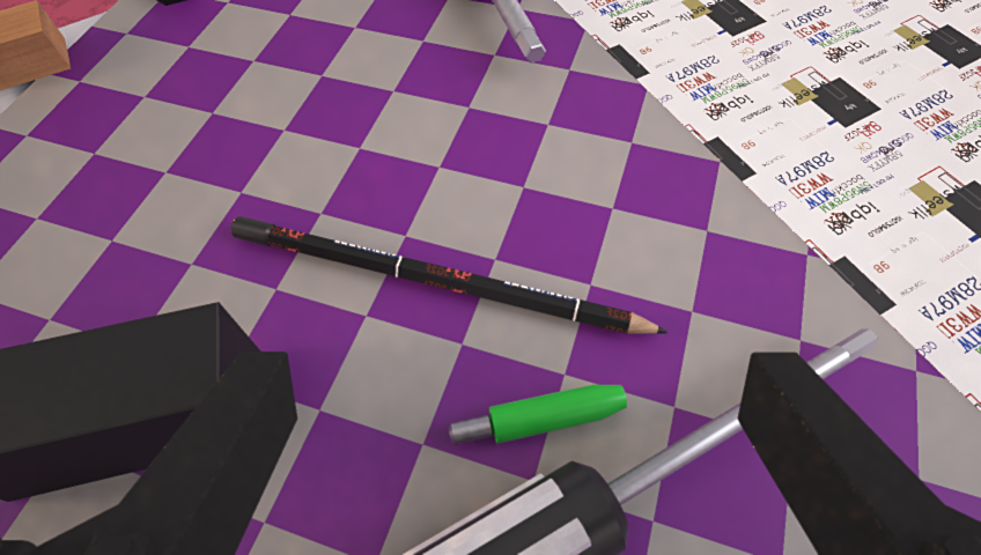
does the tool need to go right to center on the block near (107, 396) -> No.
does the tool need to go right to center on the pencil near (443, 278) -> No.
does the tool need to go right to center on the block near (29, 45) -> No.
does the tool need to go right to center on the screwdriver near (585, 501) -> Yes.
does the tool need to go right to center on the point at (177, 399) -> No.
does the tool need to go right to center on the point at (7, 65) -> No.
